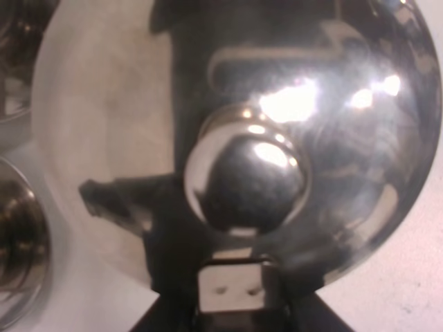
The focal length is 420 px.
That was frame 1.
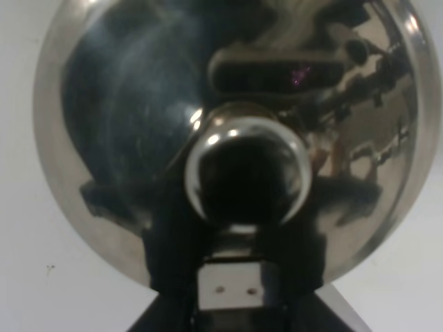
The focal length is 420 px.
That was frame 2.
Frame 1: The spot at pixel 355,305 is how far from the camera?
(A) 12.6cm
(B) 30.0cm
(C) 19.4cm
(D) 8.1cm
C
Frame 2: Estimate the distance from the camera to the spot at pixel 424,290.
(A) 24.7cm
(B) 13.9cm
A
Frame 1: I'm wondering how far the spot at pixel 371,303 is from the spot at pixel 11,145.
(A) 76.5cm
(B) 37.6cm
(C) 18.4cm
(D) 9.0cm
C
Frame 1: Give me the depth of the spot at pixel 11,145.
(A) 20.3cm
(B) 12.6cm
A
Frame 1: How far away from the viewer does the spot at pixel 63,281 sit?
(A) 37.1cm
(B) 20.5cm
B
